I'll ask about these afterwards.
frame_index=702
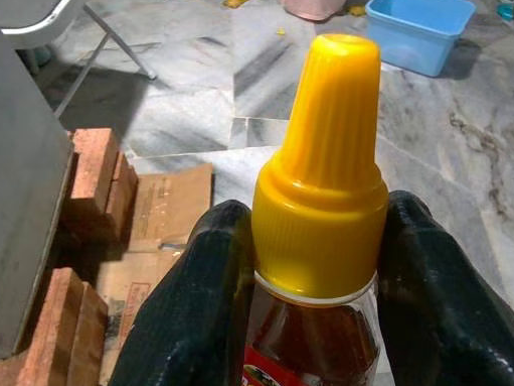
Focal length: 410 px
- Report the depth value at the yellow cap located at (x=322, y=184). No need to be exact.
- 0.07m.
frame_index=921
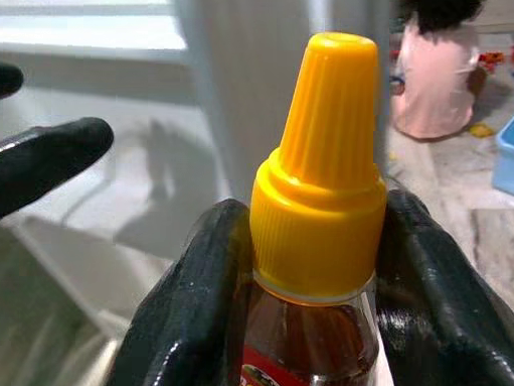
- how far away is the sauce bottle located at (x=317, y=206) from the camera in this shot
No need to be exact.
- 0.07m.
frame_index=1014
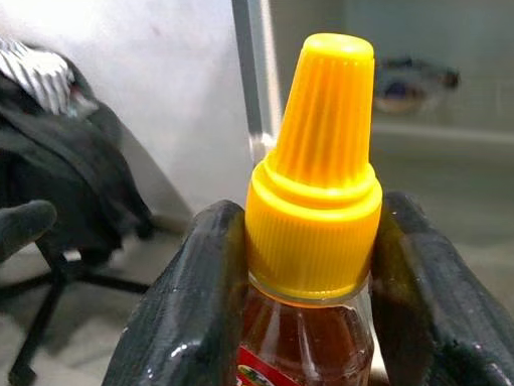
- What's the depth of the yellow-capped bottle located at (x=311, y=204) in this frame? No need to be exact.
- 0.07m.
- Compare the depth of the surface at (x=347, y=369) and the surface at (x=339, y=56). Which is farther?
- The surface at (x=347, y=369).
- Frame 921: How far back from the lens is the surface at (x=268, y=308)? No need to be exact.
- 0.09m.
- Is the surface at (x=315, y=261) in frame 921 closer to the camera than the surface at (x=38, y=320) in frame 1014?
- Yes.
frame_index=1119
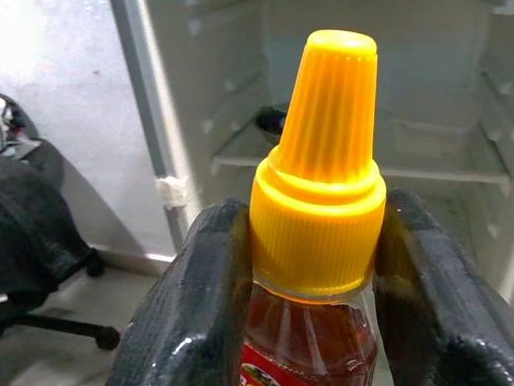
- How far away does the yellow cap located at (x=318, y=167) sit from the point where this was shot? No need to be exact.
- 0.07m.
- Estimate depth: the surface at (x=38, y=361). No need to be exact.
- 1.10m.
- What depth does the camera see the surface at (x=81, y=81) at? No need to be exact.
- 1.01m.
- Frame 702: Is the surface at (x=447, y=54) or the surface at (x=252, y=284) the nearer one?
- The surface at (x=252, y=284).
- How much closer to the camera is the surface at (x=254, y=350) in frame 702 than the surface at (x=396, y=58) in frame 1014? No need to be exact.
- 0.61m.
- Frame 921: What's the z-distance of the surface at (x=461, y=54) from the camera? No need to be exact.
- 1.16m.
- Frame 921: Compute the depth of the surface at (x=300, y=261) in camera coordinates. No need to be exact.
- 0.08m.
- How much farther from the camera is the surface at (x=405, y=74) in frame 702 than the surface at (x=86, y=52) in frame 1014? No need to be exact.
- 0.24m.
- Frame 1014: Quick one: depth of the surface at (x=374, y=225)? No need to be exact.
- 0.08m.
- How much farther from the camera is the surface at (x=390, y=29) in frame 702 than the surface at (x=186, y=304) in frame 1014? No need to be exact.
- 1.19m.
